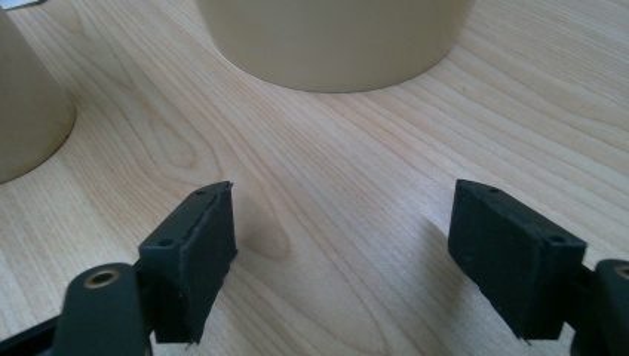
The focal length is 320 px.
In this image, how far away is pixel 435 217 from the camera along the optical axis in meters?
0.109

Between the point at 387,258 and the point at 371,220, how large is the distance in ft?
0.045

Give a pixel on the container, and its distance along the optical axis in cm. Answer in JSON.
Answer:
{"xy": [334, 37], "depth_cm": 11.6}

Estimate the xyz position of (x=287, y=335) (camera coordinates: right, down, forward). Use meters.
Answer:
(-0.008, 0.045, 0.091)

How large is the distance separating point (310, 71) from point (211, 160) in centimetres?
5.3

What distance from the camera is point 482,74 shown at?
0.143 m

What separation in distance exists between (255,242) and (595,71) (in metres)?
0.165

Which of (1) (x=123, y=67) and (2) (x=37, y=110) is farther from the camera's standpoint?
(1) (x=123, y=67)

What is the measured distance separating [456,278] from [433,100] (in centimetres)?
7.4

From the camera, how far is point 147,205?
0.112 meters

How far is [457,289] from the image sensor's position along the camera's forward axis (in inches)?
3.83

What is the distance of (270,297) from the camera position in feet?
0.317

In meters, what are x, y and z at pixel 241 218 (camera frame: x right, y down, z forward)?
(-0.025, 0.014, 0.109)

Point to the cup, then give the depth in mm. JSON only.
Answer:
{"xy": [28, 111], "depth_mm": 111}

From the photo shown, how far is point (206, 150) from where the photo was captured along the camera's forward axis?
0.405ft

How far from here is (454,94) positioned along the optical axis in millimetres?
137

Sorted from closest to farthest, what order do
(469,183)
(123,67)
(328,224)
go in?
(469,183) < (328,224) < (123,67)

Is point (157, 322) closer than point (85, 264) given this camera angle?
Yes

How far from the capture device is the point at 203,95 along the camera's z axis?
13.8 cm
